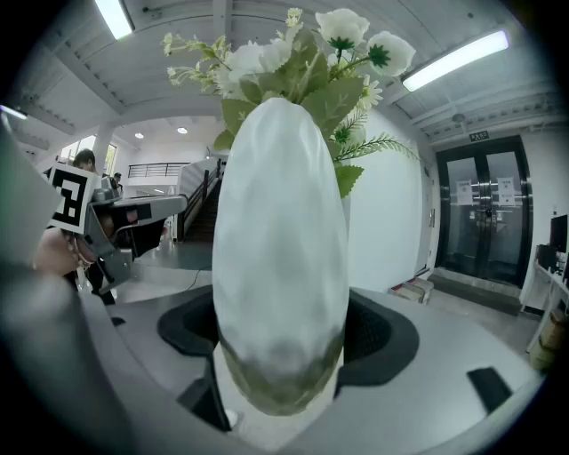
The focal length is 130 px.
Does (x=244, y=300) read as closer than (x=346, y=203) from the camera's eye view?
Yes

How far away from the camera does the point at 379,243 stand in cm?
113.5

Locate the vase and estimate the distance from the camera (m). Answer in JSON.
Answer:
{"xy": [277, 239], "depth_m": 0.054}

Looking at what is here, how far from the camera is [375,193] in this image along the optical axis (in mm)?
1083

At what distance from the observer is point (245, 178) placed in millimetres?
58

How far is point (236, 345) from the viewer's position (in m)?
0.051

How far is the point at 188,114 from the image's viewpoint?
141.1 cm

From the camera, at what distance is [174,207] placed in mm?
152

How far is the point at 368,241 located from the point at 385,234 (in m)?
0.258

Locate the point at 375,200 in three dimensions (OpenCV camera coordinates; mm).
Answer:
(829, -225, 1087)

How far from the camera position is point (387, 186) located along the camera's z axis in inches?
44.37

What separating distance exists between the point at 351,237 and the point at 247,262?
1.134m

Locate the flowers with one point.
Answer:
(292, 63)

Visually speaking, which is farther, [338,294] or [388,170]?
[388,170]

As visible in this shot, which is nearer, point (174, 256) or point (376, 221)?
point (376, 221)

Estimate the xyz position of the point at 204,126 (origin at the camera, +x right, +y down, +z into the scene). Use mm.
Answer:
(-3472, -4257, 4525)

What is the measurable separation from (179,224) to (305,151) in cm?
412.7

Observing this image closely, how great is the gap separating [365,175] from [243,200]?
1.295 metres

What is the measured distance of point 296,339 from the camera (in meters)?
0.051
